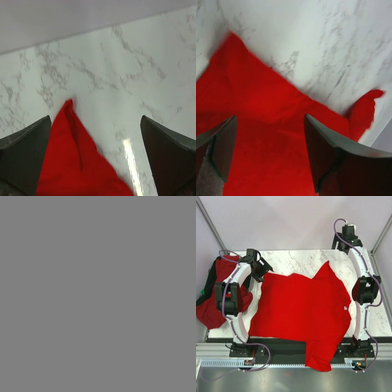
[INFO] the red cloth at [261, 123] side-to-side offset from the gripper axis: 16 mm left.
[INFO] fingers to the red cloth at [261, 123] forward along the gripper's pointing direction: 67 mm.
